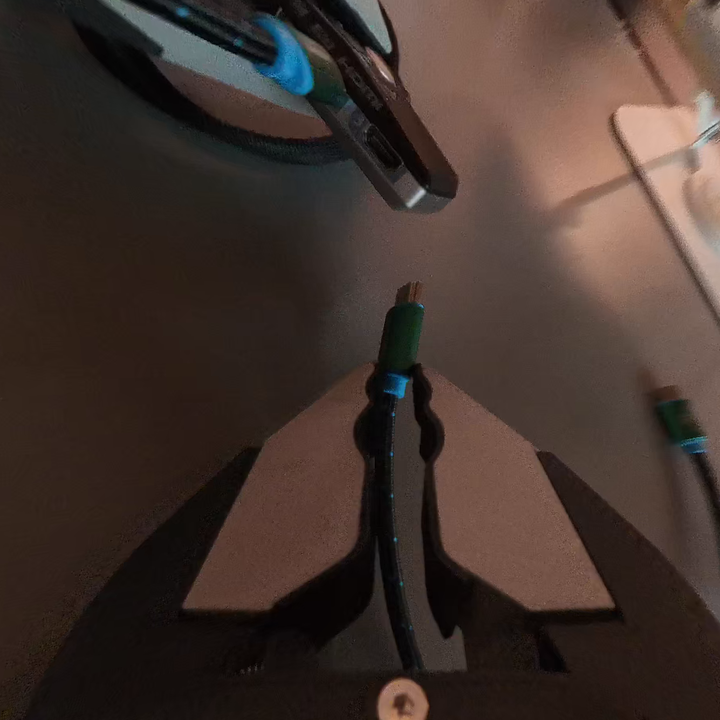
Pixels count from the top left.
Less than 2 inches between the lens and the spot at (326, 497)? Answer yes or no.
Answer:
no
Can you tell how far the green plug located at (402, 333) is from the camera?
Answer:
6.0 inches
Which one is farther, camera-wise: the spot at (439, 207) or the spot at (300, 64)?
Answer:
the spot at (439, 207)
Could you figure out which of the spot at (176, 246) and the spot at (337, 115) is farther away?
Answer:
the spot at (176, 246)
The spot at (708, 347) is how far from the camera?
Answer:
11.6 inches
